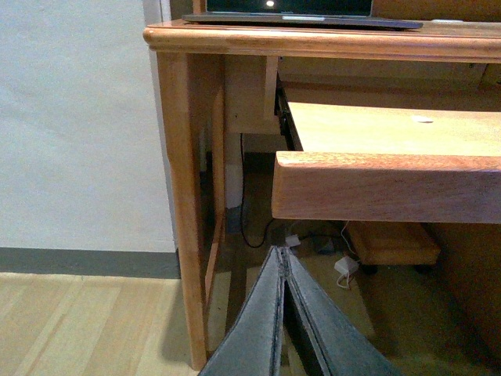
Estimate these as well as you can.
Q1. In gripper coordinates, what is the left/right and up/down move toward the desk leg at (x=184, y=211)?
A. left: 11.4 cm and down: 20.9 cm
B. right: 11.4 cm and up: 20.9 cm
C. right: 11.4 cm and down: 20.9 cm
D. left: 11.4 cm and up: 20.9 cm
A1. A

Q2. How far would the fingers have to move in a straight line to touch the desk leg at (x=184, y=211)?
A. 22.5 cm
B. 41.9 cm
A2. B

